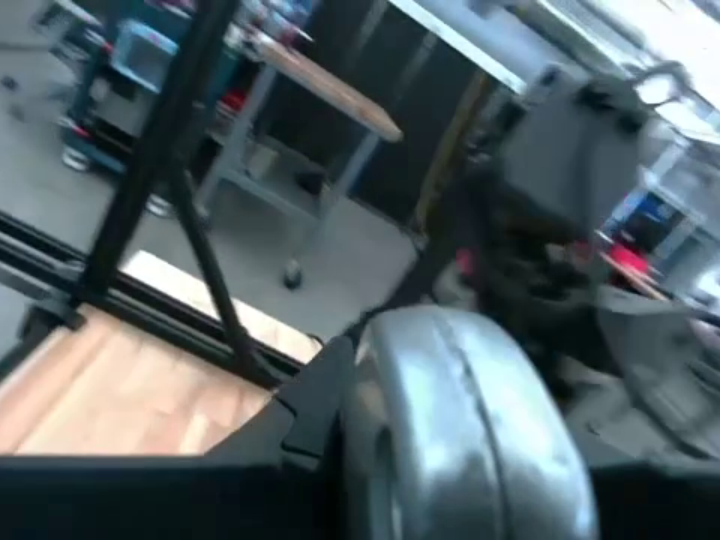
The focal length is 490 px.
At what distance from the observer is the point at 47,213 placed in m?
1.882

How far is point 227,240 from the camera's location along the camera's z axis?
257.1cm

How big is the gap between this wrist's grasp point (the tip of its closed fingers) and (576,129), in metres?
0.187

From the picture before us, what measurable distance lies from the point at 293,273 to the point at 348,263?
84.1cm

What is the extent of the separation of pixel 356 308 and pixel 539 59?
127.57 inches

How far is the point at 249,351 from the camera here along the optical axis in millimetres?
651

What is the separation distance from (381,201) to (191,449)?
429.2 centimetres

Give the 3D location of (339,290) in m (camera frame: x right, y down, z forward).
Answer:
(-0.124, 0.121, 2.896)

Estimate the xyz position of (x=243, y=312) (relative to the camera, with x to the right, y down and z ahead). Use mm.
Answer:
(-193, 71, 797)

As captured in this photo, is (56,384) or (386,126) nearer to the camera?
(56,384)

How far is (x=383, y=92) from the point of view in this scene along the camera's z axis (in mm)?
4312

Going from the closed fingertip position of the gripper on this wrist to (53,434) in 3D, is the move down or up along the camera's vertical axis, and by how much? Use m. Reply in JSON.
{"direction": "down", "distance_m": 0.136}

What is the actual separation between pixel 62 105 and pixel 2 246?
8.763ft

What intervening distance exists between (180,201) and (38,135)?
2.347 meters

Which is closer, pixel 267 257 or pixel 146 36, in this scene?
pixel 146 36

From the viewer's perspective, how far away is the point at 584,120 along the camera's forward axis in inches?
9.53

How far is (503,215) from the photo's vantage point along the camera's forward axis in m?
0.271

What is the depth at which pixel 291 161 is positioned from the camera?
3179 millimetres

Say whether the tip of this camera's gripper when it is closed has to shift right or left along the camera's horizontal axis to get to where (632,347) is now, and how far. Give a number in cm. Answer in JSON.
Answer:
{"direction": "right", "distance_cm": 13.1}

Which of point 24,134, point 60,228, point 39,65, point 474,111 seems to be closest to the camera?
point 60,228

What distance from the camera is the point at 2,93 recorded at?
2.475 m

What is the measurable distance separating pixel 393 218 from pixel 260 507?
479.8 cm

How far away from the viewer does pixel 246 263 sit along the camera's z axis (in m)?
2.501

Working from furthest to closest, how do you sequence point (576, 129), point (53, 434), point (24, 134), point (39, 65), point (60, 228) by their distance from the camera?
point (39, 65), point (24, 134), point (60, 228), point (53, 434), point (576, 129)

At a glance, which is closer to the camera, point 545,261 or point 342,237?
point 545,261

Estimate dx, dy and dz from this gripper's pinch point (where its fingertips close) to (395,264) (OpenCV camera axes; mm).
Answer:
(269, -60, 3775)

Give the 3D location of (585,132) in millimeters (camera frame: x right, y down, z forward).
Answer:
(109, -67, 240)
